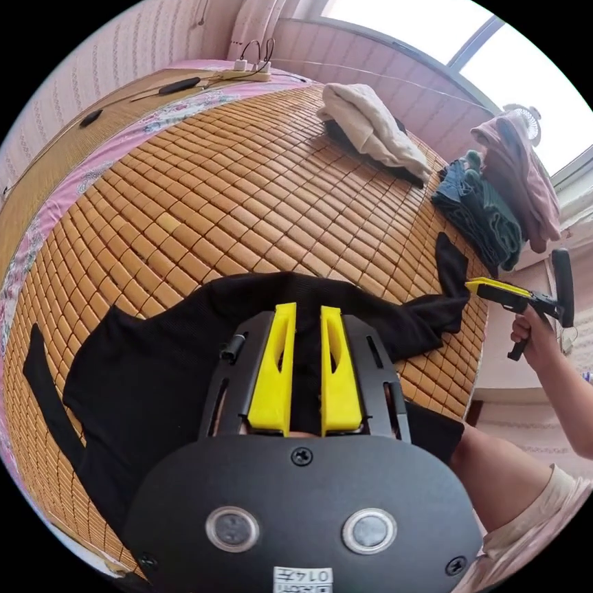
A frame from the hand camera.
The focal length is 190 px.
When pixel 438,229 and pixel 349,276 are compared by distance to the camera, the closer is pixel 349,276.
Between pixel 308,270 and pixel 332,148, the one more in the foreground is pixel 308,270.
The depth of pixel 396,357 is 10.2 in.
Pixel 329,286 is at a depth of 10.4 in.
